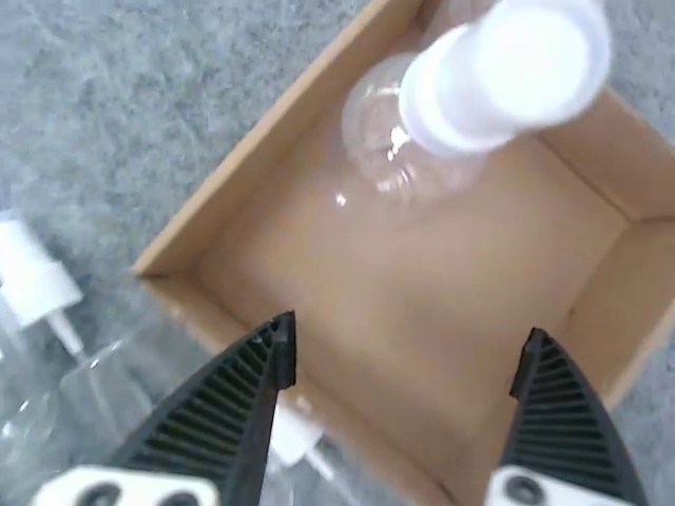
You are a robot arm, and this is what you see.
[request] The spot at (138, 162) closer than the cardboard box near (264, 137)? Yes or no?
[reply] no
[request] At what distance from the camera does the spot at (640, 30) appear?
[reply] around 26 centimeters
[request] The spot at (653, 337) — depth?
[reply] around 18 centimeters
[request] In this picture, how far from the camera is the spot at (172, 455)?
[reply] around 8 centimeters
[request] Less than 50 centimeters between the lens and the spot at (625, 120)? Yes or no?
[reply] yes
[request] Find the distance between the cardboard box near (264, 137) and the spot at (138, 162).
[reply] around 6 centimeters
